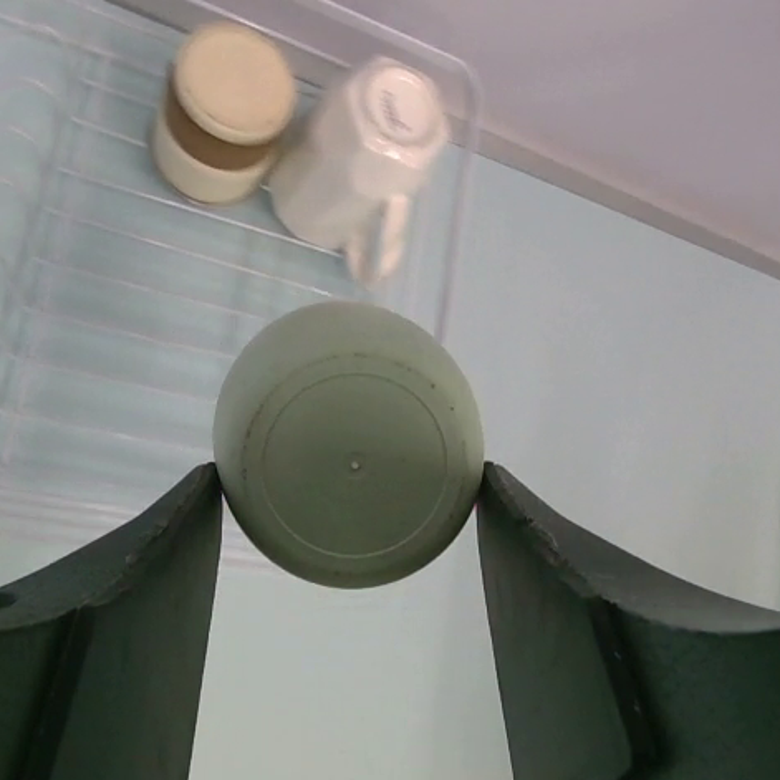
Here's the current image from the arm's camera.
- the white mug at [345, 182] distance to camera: 36.3 centimeters
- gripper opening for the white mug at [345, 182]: 7.3 centimeters
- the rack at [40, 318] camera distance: 38.7 centimeters
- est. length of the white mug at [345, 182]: 12.6 centimeters
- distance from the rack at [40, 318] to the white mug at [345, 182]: 20.0 centimeters
